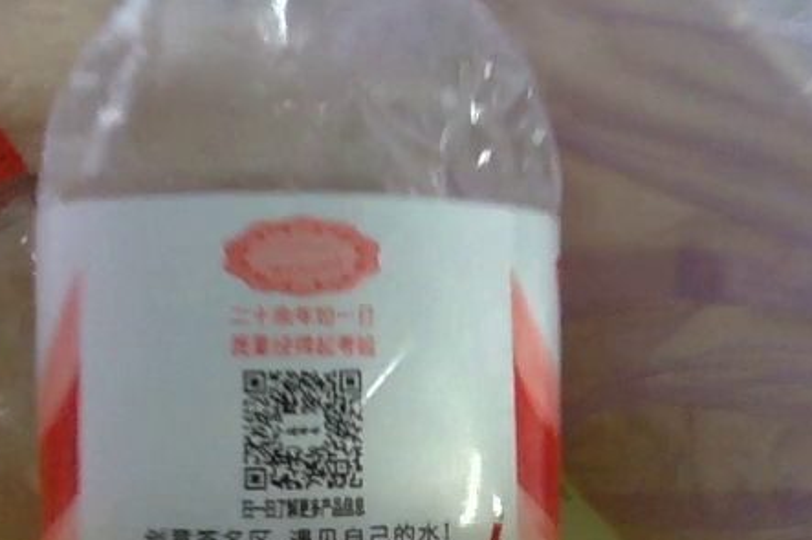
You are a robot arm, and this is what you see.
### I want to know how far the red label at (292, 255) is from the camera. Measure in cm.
7.6 cm

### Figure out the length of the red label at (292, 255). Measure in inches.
0.6 in

